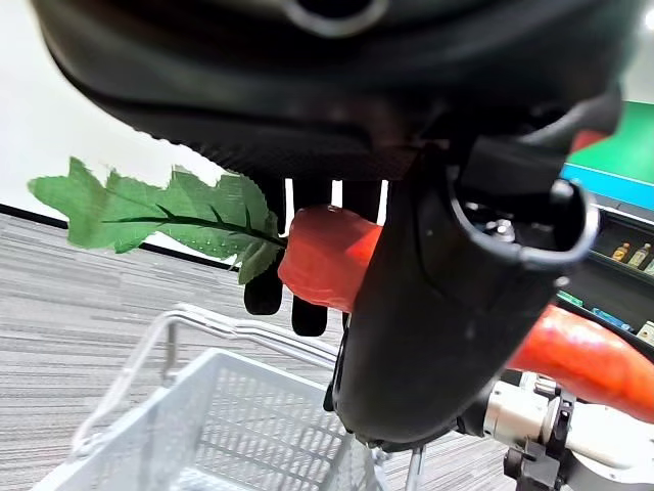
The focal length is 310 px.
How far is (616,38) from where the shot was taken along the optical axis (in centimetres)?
4.1

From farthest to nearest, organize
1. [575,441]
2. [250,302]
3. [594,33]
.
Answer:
1. [575,441]
2. [250,302]
3. [594,33]

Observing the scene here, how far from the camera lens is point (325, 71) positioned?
44mm

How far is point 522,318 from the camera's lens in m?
0.058

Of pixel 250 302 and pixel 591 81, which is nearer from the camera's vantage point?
pixel 591 81

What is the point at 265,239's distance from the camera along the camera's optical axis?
0.377ft

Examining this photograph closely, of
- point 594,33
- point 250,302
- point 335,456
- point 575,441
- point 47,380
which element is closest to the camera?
point 594,33

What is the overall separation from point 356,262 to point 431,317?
0.043m

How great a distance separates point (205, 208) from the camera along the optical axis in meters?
0.105

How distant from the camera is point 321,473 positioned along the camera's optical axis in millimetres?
472

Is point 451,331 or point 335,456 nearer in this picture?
point 451,331

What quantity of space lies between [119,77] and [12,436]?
39.34 inches

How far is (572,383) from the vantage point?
0.357ft

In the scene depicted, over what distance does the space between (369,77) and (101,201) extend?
0.227 ft

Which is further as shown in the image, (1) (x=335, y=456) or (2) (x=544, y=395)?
(1) (x=335, y=456)

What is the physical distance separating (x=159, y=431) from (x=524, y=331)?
1.423 ft

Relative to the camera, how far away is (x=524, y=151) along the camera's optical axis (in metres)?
0.052

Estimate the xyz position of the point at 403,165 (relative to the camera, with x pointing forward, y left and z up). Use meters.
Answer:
(0.069, -0.013, 0.021)

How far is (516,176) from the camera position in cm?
5.4

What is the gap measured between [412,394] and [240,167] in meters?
0.071

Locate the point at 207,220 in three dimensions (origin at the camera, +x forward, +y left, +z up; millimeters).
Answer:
(107, 47, 13)

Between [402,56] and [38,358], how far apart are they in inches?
47.13

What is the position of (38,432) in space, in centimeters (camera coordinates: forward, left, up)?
(68.6, 69.1, -39.1)
